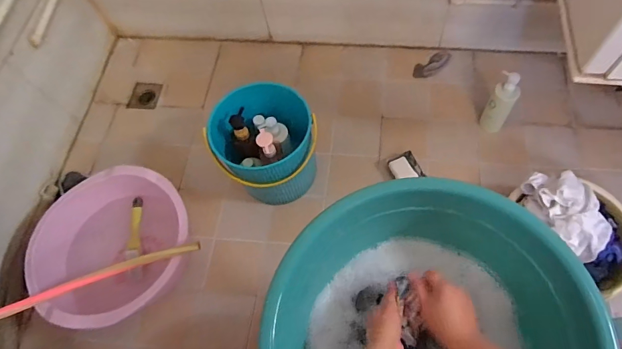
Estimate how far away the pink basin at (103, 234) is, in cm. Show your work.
Opposite edges: (29, 240), (189, 240)
Physical size ~ 40.6 cm
Size in pixels = 189 - 29 = 160 px
Focal length ~ 380 px
Depth = focal length * physical size / size in pixels = 380 * 40.6 / 160 = 96.4 cm
